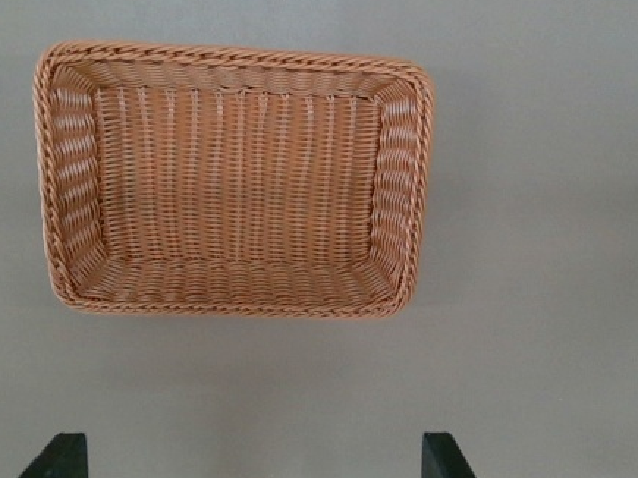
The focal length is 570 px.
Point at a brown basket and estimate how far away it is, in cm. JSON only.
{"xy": [220, 181], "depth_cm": 56.3}
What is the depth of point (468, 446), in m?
0.678
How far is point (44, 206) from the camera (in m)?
0.500
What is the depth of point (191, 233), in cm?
57.6
